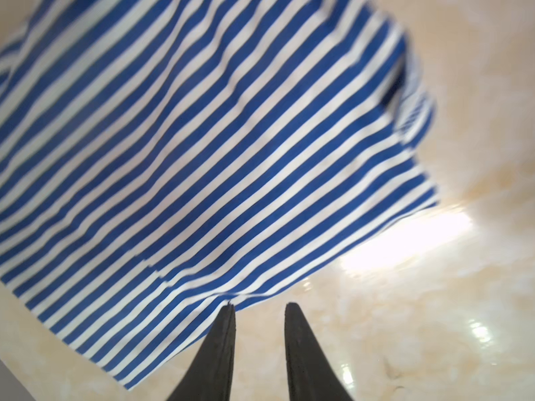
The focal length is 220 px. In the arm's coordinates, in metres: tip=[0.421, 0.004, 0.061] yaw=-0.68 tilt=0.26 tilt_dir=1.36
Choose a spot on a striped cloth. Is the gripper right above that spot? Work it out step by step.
Striped cloth: pixel (173, 149)
Spot straight below the gripper: (263, 260)
Gap right in the image ≈ -0.054 m
Gap up in the image ≈ 0.065 m
Image right, in the arm's axes = (cos(yaw), sin(yaw)) = (cos(-0.68), sin(-0.68)) = (0.778, -0.629)
Image up, in the arm's axes = (-sin(yaw), cos(yaw)) = (0.629, 0.778)
Move = gap right × image right + gap up × image up = -0.054 × (0.778, -0.629) + 0.065 × (0.629, 0.778) = (-0.001, 0.085) m
Target = tip + move = (0.421, 0.004) + (-0.001, 0.085) = (0.420, 0.089) m
Distance to move = √((-0.001)² + 0.085²) = 0.085 m
Lined up (within 0.02 m)? 0.085 ≥ 0.02, so no
